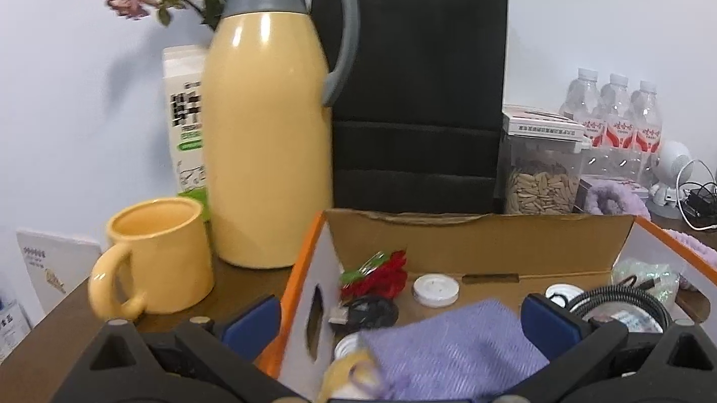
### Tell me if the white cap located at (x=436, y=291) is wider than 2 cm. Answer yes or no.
Yes.

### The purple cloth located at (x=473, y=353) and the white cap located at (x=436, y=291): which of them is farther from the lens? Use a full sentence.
Checking the purple cloth located at (x=473, y=353) against the white cap located at (x=436, y=291), the farther from the camera turns out to be the white cap.

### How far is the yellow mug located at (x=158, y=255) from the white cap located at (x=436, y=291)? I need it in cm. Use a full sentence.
As the crow flies, the yellow mug located at (x=158, y=255) to the white cap located at (x=436, y=291) is 24.0 cm.

